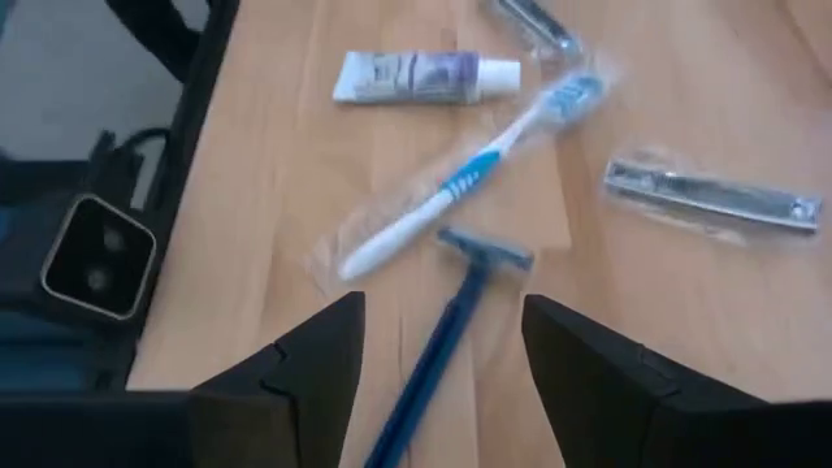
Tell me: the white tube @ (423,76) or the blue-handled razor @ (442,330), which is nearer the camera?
blue-handled razor
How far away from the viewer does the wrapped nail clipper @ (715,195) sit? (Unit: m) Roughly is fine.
0.19
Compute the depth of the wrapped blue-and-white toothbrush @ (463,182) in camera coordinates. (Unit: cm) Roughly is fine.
19
